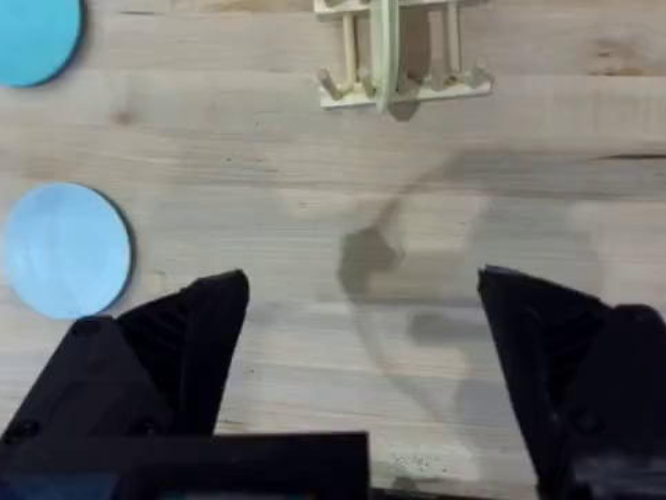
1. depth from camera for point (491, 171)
around 0.380 m
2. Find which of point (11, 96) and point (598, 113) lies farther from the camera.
point (11, 96)
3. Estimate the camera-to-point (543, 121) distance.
around 0.371 m
